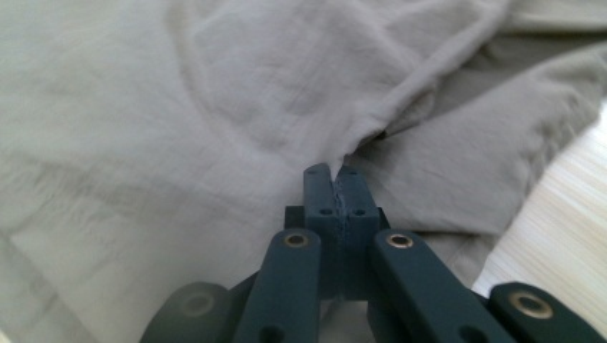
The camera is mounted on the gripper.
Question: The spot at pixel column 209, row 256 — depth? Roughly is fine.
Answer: It's about 113 mm away.

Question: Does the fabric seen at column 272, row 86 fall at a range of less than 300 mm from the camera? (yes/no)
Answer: Yes

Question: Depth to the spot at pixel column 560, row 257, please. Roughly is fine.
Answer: The spot at pixel column 560, row 257 sits about 112 mm away.

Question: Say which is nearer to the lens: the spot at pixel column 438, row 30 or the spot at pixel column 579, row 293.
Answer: Looks like the spot at pixel column 579, row 293.

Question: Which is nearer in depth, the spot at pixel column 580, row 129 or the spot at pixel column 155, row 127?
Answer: The nearer one is the spot at pixel column 580, row 129.

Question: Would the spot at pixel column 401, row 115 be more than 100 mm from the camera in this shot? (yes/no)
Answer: Yes

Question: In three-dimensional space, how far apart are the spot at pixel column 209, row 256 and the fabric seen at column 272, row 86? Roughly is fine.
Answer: Estimated: 87 mm.

